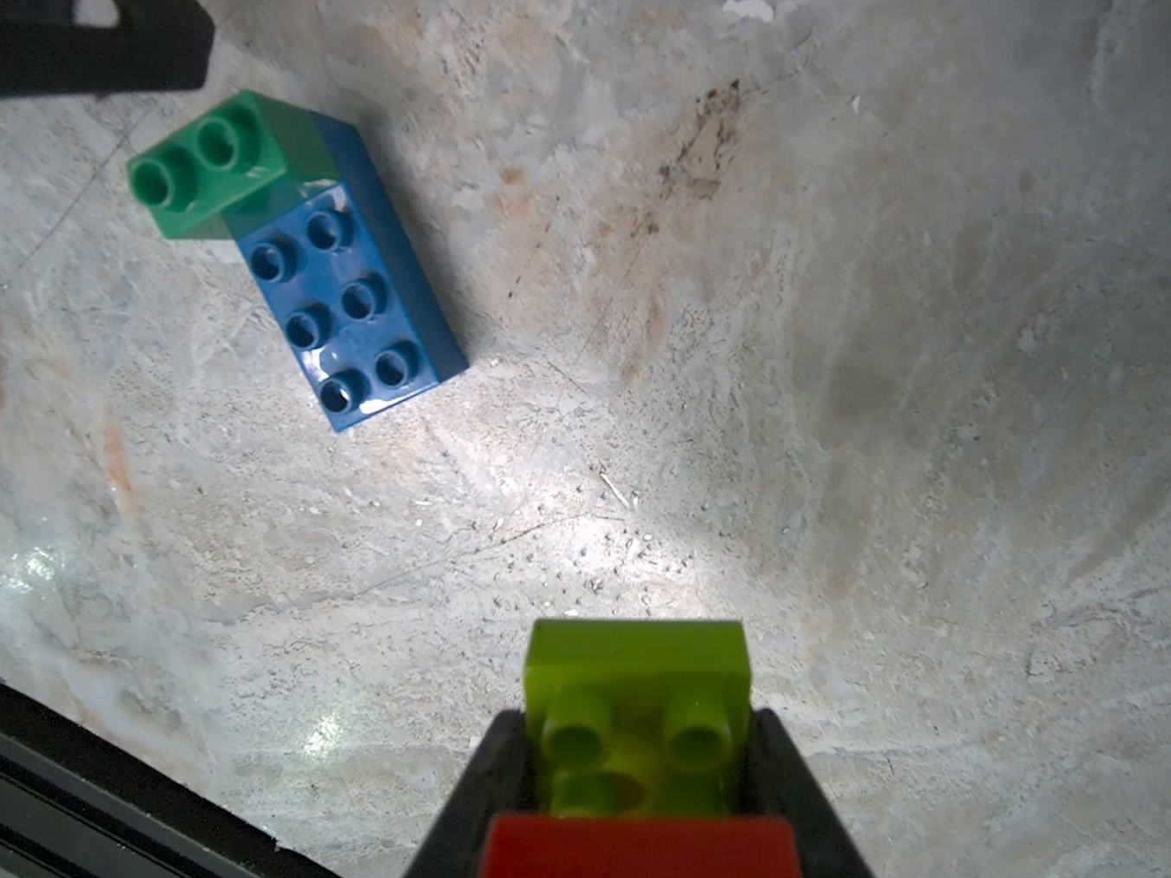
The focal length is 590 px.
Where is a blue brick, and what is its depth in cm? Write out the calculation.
Location: (329, 257)
Opposite edges: (267, 302), (405, 237)
Span in the image = sqrt((405 - 267)^2 + (302 - 237)^2) = 153 px
Physical span ≈ 3.5 cm
Depth = focal length * physical span / span in the image = 590 * 3.5 / 153 = 13.5 cm
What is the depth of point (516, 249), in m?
0.151
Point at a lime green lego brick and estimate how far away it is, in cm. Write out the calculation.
Location: (237, 167)
Opposite edges: (152, 214), (315, 122)
Span in the image = sqrt((315 - 152)^2 + (214 - 122)^2) = 187 px
Physical span ≈ 3.6 cm
Depth = focal length * physical span / span in the image = 590 * 3.6 / 187 = 11.4 cm
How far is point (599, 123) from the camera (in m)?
0.141
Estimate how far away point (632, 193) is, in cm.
14.5
